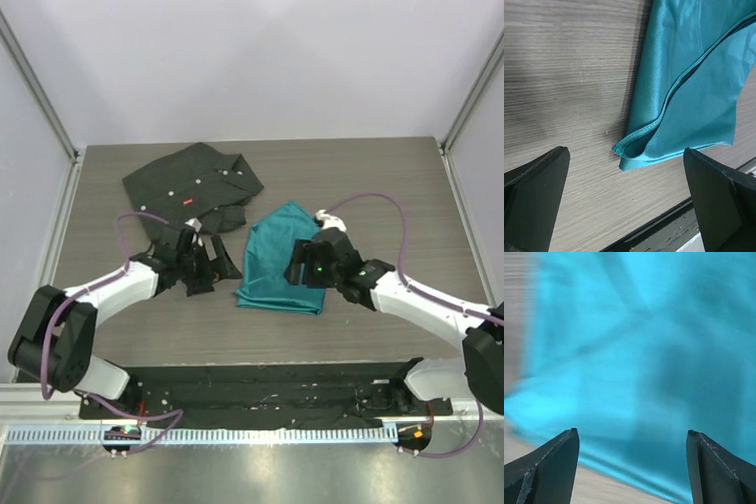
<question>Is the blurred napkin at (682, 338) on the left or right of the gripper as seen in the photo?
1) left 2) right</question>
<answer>2</answer>
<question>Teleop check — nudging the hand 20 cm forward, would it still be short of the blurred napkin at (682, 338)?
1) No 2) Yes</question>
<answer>1</answer>
